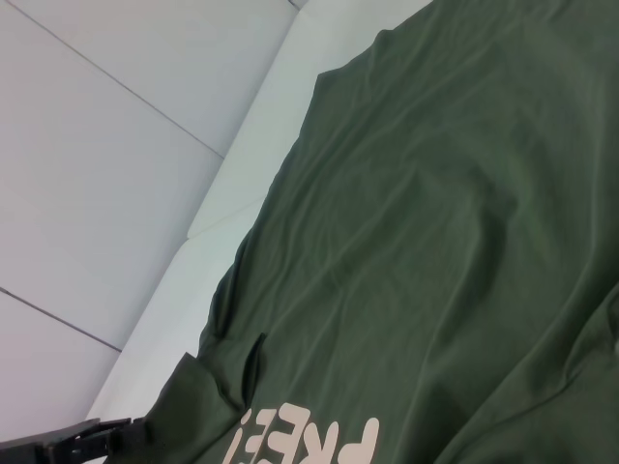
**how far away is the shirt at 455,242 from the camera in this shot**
36.6 cm

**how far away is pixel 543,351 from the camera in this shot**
25.8 cm

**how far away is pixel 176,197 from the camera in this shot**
101.8 cm

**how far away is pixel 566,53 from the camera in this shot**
38.7 cm

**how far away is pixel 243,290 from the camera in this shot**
61.1 cm

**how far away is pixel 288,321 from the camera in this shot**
48.9 cm

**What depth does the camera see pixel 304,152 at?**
69.4 cm

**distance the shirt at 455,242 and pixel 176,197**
73.3 cm

